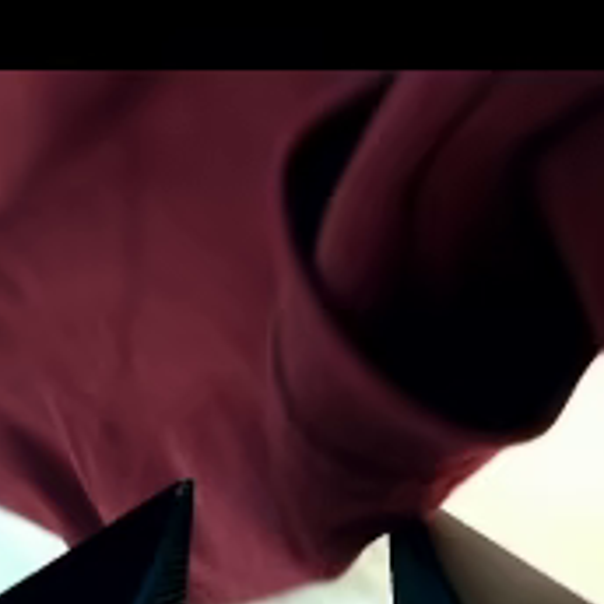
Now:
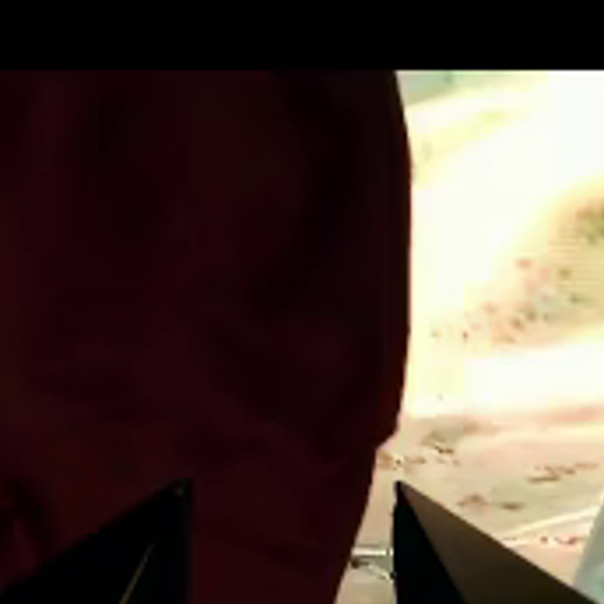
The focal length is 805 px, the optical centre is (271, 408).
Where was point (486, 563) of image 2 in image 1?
on the gripper
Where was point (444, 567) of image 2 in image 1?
on the gripper
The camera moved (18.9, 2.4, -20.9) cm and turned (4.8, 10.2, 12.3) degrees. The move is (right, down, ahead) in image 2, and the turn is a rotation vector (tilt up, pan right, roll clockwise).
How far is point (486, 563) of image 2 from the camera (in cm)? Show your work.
In image 1: it moves with the camera, so can't triangulate
Depth ≈ 12.5 cm
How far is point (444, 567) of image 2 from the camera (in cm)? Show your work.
In image 1: it moves with the camera, so can't triangulate
Depth ≈ 12.6 cm
